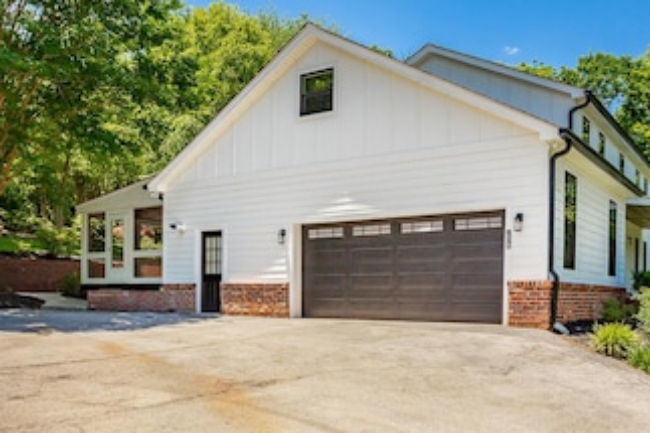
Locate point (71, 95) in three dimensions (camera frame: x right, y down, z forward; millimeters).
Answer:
(-6780, -3176, 16969)

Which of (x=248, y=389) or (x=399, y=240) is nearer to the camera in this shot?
(x=248, y=389)

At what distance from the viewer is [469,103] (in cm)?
1178

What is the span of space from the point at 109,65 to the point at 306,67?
510 cm

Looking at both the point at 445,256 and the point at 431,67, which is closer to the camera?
the point at 445,256

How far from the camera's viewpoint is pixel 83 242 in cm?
2182

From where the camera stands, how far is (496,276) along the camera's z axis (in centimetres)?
1136

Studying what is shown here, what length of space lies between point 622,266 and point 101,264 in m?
17.9

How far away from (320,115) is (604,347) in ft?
26.4

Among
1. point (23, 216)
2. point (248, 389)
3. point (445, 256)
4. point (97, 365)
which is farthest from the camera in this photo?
point (23, 216)

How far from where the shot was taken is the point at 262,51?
32977mm

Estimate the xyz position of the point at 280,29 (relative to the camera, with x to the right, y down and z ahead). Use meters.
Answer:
(-2.50, -10.96, 36.89)

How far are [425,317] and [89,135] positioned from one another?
36.1ft

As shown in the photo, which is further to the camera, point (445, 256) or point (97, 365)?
point (445, 256)

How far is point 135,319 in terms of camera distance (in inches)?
526

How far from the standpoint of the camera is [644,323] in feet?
30.1

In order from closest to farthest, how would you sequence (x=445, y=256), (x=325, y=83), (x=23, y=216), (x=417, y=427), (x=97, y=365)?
(x=417, y=427) < (x=97, y=365) < (x=445, y=256) < (x=325, y=83) < (x=23, y=216)

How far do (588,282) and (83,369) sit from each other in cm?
1036

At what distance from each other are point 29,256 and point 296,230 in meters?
14.2

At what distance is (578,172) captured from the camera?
1241 centimetres

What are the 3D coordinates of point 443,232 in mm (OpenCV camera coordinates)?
(2458, 361, 12139)

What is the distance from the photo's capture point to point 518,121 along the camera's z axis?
11.1 meters

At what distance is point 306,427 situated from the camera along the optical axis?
16.7 ft
